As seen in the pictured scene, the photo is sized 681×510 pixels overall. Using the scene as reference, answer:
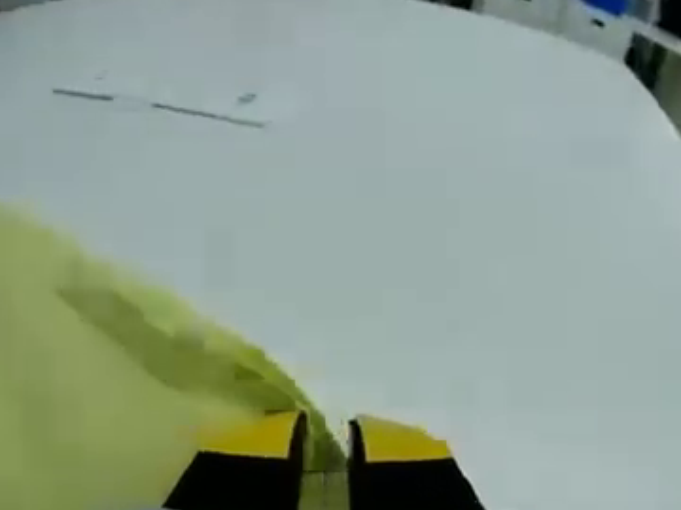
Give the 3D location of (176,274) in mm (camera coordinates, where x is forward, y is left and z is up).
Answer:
(184, 79, -10)

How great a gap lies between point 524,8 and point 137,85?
194.8 cm

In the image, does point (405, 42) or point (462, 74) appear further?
point (405, 42)

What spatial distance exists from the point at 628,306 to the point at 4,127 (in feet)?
1.76

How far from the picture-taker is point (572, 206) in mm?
245

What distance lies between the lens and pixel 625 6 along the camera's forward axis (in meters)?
1.45

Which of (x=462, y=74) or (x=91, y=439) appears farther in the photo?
(x=462, y=74)

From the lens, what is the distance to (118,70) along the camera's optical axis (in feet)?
1.21

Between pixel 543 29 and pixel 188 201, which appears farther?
pixel 543 29

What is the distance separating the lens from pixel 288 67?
14.65 inches

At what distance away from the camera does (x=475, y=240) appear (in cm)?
21.5

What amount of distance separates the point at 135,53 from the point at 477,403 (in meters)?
0.52

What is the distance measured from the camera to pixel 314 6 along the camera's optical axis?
1.914ft

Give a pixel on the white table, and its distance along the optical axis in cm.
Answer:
[485, 237], 21.8 cm

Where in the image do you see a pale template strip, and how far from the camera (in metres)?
(159,106), 0.306 metres

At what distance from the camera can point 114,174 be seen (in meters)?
0.24

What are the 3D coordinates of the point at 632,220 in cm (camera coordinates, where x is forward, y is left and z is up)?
(24.2, -21.9, 2.2)

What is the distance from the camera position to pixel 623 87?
47.0 centimetres

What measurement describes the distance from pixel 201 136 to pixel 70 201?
0.348 feet

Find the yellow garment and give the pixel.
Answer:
(12, 397)
